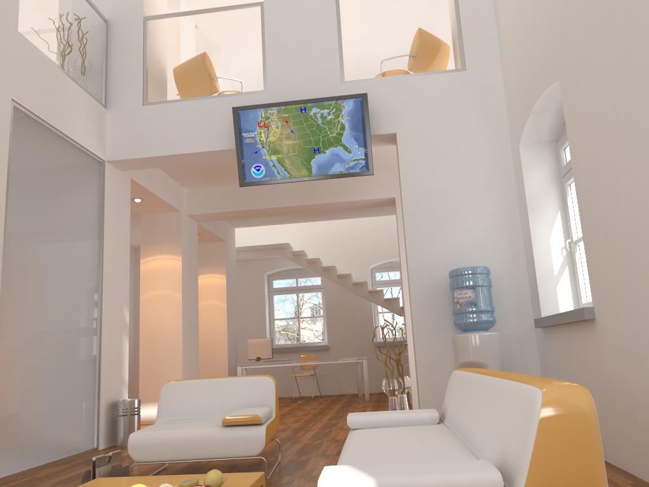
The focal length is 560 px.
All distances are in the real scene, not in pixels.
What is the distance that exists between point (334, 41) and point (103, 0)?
9.11ft

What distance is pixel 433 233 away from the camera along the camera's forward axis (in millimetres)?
5544

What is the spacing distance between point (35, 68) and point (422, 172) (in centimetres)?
371

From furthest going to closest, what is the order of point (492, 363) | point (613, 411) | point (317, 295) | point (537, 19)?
point (317, 295)
point (492, 363)
point (537, 19)
point (613, 411)

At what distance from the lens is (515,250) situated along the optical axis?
5418mm

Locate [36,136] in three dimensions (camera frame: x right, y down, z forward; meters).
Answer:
(-2.53, -0.94, 4.94)

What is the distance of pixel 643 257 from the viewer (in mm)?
2926

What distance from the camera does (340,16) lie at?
613cm

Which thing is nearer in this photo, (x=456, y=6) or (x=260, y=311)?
(x=456, y=6)

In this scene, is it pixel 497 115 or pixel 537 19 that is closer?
pixel 537 19

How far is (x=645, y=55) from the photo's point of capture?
8.98 ft

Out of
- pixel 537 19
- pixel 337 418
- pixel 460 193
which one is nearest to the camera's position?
pixel 537 19

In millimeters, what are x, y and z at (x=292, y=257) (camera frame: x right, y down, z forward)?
(-659, 280, 11564)

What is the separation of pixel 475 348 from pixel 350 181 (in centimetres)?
401

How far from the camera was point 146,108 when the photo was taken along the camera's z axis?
243 inches

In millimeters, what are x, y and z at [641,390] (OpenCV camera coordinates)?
(1734, 802, 3072)

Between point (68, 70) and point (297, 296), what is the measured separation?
7.69m

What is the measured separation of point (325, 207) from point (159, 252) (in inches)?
100.0

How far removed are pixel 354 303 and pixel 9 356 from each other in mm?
8151

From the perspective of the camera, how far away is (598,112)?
336 cm

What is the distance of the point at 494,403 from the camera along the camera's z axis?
83.5 inches

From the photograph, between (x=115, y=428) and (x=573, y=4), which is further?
(x=115, y=428)

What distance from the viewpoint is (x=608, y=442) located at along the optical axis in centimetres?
362
